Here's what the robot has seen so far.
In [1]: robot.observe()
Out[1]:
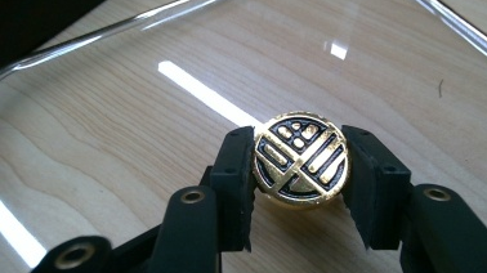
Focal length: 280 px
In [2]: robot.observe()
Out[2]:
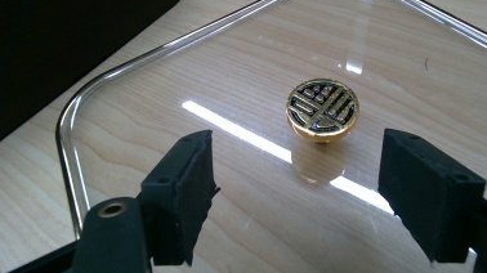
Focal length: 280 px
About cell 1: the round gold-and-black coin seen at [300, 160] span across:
26 millimeters
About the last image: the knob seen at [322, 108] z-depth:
125 millimeters
